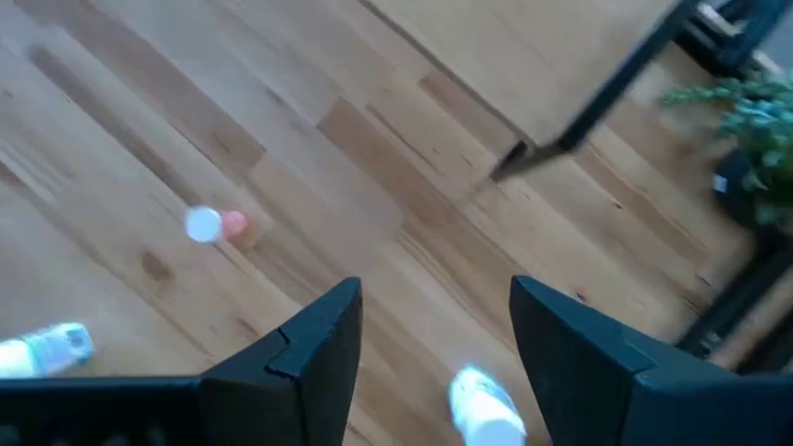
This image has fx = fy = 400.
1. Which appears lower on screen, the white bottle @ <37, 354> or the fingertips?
The white bottle @ <37, 354> is lower in the 2D image.
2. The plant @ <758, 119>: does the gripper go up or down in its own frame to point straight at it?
In the gripper's frame, pointing straight at the plant @ <758, 119> requires the gripper to move up.
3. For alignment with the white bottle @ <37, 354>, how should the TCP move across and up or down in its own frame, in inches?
Shift 12 in to the left and 6 in down.
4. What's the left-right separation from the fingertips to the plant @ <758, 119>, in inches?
Probably 10 in to the right.
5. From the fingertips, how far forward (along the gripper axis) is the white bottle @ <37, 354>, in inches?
Roughly 6 in ahead of the tips.
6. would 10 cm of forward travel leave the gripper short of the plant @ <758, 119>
Yes
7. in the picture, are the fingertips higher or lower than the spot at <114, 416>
The fingertips are higher in the picture.
